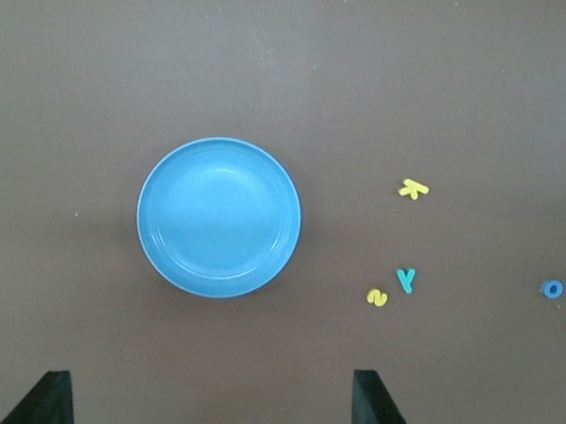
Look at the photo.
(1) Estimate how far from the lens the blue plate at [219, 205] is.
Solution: about 59.4 centimetres
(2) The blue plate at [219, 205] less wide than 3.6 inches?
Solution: no
